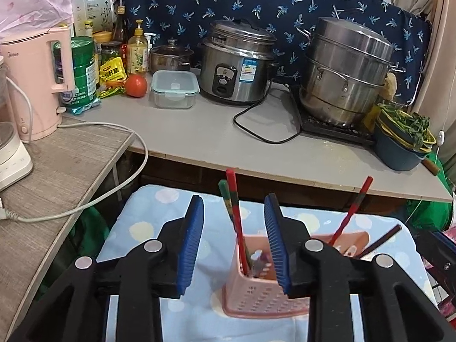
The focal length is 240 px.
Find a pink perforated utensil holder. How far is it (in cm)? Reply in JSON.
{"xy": [246, 296], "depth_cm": 24.2}
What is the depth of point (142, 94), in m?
0.73
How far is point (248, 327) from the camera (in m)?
0.27
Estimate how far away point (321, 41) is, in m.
0.64
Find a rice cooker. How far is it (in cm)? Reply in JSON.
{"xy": [239, 64], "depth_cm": 71.1}
